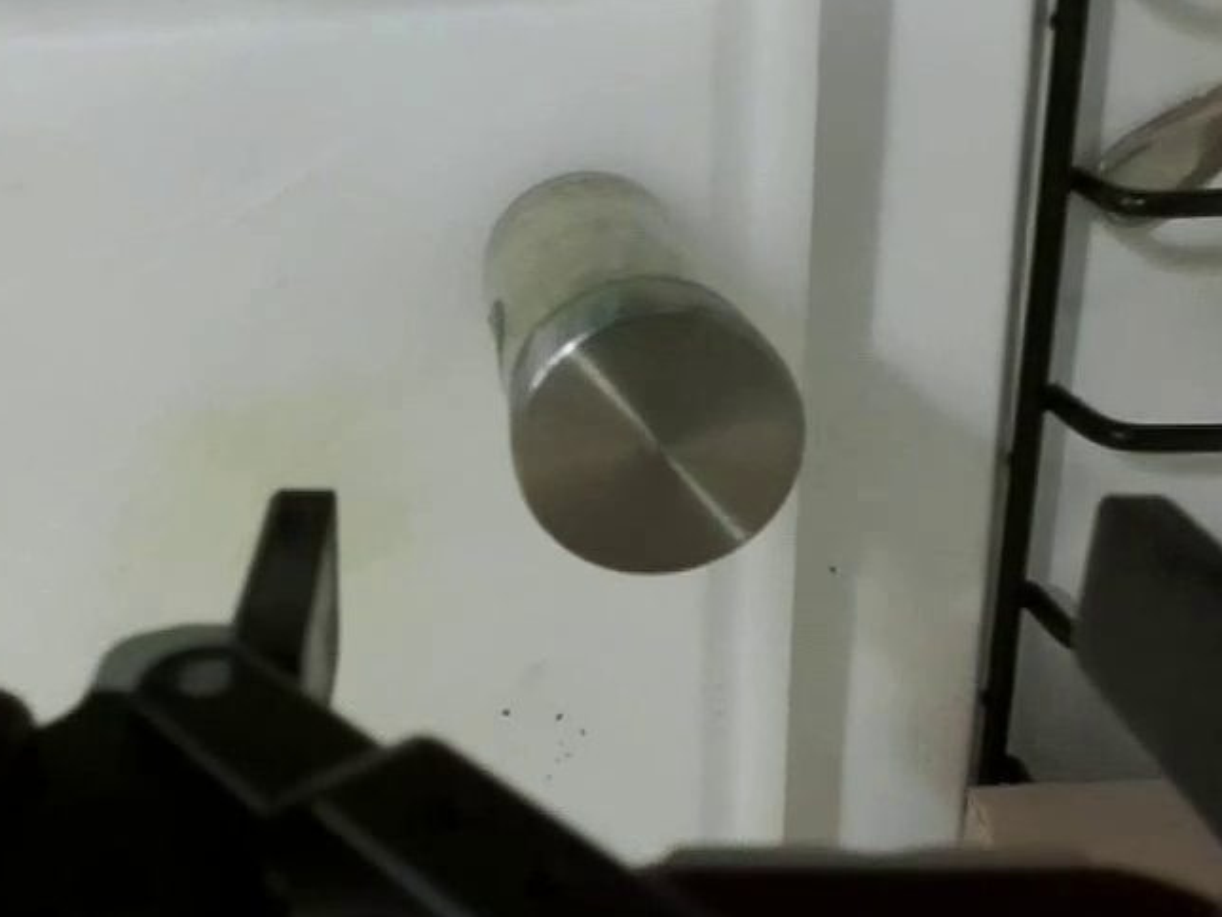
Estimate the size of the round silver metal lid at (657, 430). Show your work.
Real span ≈ 4.5 cm
Opposite edges: (657, 280), (657, 572)
Span in the image = 572 - 280 = 292 px
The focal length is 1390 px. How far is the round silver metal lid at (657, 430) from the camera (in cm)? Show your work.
Depth = focal length * real span / span in the image = 1390 * 4.5 / 292 = 21.4 cm
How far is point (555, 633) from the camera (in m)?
0.330
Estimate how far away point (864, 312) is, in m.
0.345
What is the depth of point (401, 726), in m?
0.338
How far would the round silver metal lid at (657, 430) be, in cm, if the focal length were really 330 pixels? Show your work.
Depth = focal length * real span / span in the image = 330 * 4.5 / 292 = 5.1 cm
